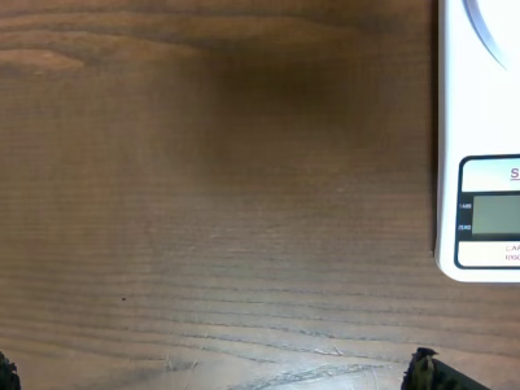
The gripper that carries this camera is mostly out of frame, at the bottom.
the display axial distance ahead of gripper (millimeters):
112
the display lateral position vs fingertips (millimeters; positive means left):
-142
